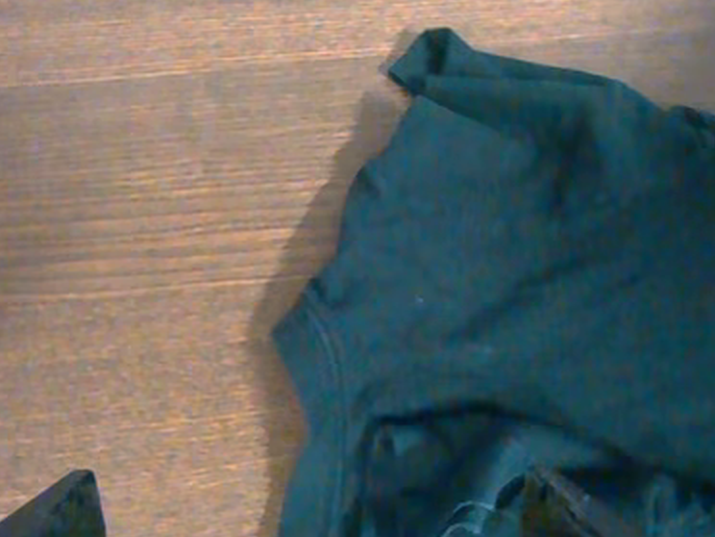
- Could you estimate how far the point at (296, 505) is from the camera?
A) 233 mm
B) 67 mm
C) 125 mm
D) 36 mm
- A
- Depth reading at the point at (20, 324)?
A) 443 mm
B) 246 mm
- B
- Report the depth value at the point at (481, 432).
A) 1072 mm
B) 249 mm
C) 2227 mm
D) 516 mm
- B
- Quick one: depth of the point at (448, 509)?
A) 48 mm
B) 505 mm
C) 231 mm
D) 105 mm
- C
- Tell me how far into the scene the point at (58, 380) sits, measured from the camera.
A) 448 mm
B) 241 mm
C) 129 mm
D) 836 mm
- B
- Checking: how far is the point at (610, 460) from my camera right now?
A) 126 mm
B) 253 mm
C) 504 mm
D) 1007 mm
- B
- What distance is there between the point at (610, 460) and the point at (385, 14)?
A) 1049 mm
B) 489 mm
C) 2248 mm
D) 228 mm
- D
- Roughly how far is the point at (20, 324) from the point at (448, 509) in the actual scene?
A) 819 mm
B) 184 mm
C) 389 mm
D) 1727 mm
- B
